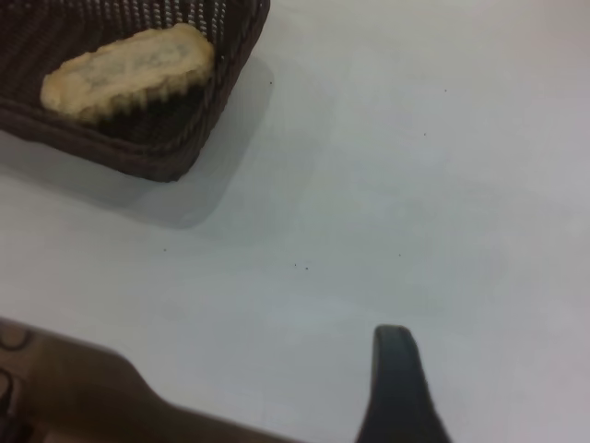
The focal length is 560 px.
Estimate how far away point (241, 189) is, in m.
0.485
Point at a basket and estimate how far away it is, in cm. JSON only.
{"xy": [185, 138], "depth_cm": 38.8}
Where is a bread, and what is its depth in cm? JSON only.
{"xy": [130, 69], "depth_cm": 45.6}
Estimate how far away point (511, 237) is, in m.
0.473
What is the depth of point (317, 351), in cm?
42.5
